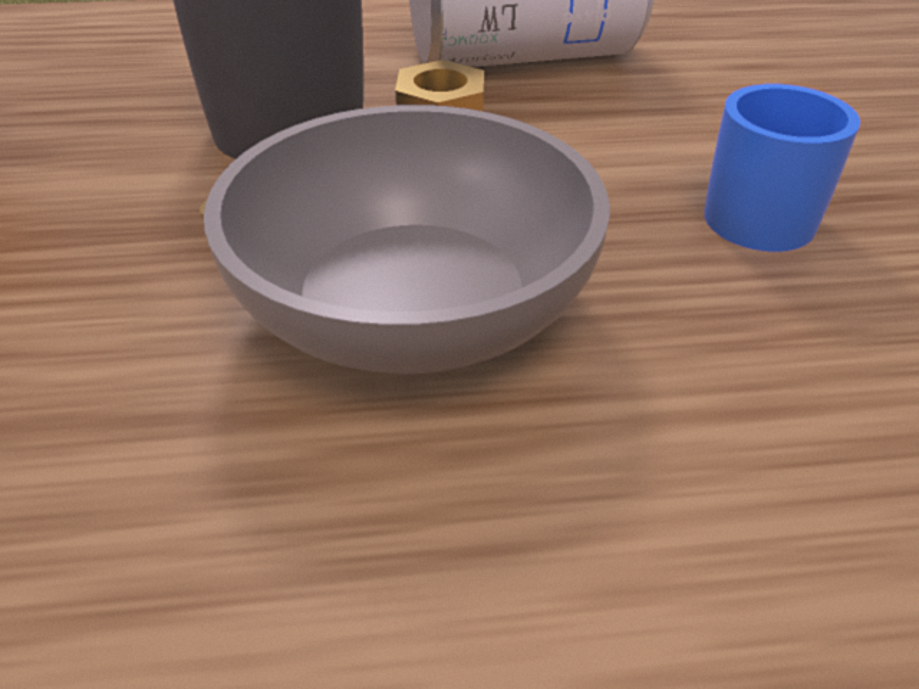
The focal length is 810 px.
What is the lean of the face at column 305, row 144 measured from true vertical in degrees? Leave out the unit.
5

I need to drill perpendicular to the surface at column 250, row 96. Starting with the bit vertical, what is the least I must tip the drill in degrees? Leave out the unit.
87

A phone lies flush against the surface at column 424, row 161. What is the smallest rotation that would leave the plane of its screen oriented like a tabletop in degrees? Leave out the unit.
63

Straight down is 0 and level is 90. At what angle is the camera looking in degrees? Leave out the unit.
48

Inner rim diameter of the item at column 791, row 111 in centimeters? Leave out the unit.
3.8

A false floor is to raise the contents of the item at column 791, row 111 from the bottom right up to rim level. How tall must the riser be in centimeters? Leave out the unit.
3.8

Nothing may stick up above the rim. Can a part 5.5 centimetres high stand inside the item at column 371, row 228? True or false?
False.

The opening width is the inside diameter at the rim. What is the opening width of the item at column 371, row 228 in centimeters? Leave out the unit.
11.2

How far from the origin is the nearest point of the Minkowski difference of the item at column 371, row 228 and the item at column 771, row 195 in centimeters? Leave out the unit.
5.9

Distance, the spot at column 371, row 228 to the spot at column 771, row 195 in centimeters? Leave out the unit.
14.2

